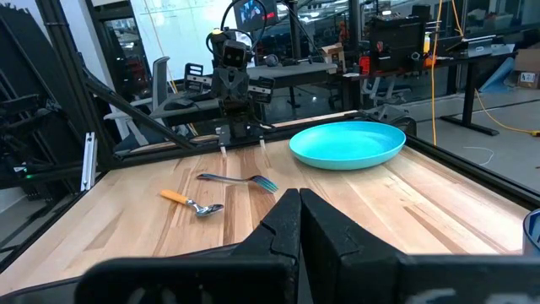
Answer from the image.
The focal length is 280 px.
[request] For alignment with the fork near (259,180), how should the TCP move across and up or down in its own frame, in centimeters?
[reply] left: 4.2 cm, down: 18.3 cm
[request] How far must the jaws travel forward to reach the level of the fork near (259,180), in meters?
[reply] 0.385 m
